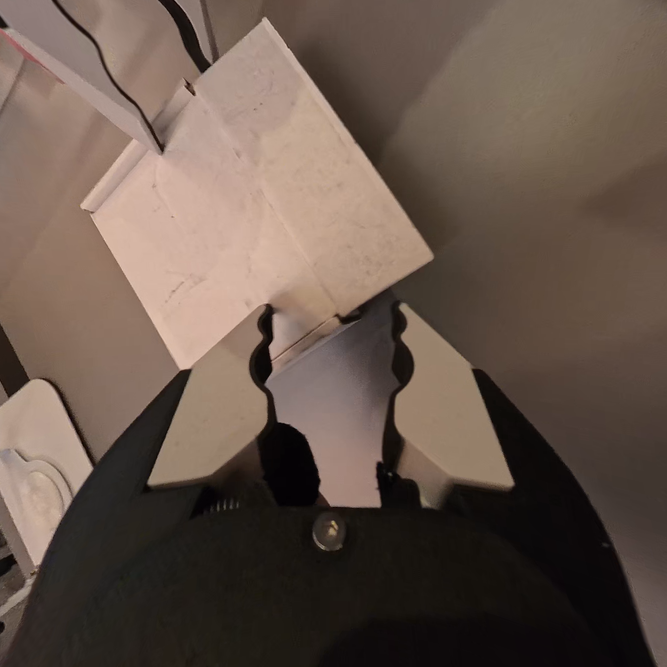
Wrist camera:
[request] Work out how far the white plate-like fixture @ 27,453 is from the camera's viewpoint.
(A) 0.306m
(B) 0.634m
[reply] A
[request] Has the spot at 79,464 got more than 0.7m of space between it and the camera?
(A) No
(B) Yes
[reply] A
[request] distance from the white plate-like fixture @ 27,453 to the spot at 242,363?
(A) 3.374m
(B) 0.798m
(C) 1.641m
(D) 0.388m
[reply] D
[request] From the camera, how far is the spot at 70,452?
(A) 0.285m
(B) 0.144m
[reply] A
